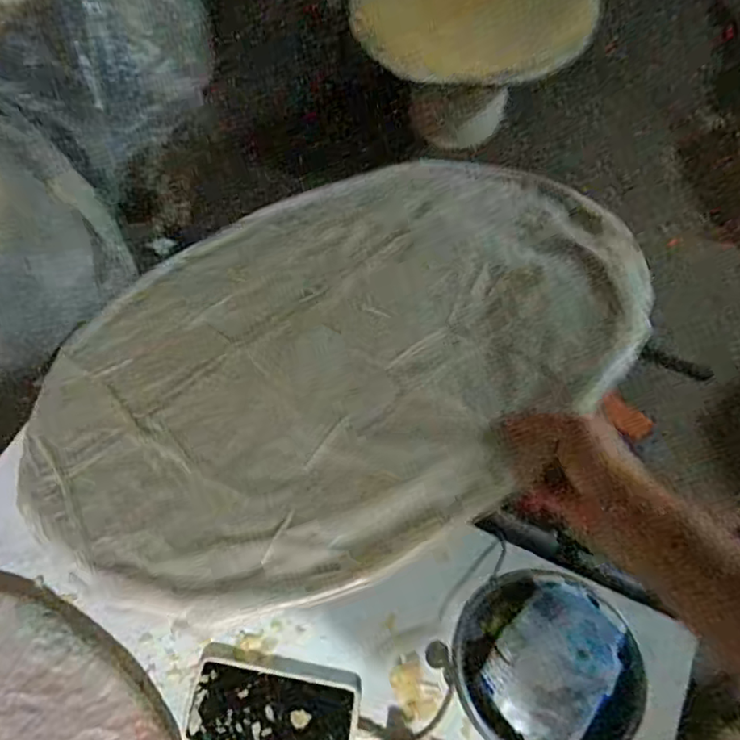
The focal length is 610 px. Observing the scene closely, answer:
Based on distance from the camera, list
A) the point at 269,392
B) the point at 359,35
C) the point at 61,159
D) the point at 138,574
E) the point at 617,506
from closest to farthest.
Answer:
1. the point at 617,506
2. the point at 138,574
3. the point at 269,392
4. the point at 61,159
5. the point at 359,35

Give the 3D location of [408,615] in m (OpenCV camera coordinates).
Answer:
(0.040, 0.258, 0.633)

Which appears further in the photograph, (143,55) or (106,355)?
(143,55)

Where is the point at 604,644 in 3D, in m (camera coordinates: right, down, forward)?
(0.203, 0.239, 0.534)

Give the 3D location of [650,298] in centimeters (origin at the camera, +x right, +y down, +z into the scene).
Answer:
(24.3, -6.2, 54.5)

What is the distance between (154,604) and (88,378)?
34.9cm

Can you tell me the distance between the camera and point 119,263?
1544mm

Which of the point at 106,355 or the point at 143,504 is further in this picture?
the point at 106,355

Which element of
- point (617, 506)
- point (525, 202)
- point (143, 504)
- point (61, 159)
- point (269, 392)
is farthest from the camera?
point (61, 159)

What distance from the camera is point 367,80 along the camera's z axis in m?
1.77

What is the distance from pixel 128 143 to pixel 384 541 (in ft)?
4.70

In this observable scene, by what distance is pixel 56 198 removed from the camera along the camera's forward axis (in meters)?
1.42

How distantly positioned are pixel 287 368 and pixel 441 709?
0.37 metres

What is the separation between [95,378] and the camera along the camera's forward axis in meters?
0.70

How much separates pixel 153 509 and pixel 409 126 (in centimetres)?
154.4

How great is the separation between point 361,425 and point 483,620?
24.7 cm

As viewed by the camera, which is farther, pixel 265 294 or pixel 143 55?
pixel 143 55

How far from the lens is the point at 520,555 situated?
644 millimetres

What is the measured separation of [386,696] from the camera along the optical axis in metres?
0.60

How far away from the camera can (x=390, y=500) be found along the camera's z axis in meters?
0.46

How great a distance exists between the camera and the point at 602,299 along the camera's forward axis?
0.55 metres

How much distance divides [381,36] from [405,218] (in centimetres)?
110.5

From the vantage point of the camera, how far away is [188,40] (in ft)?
5.04
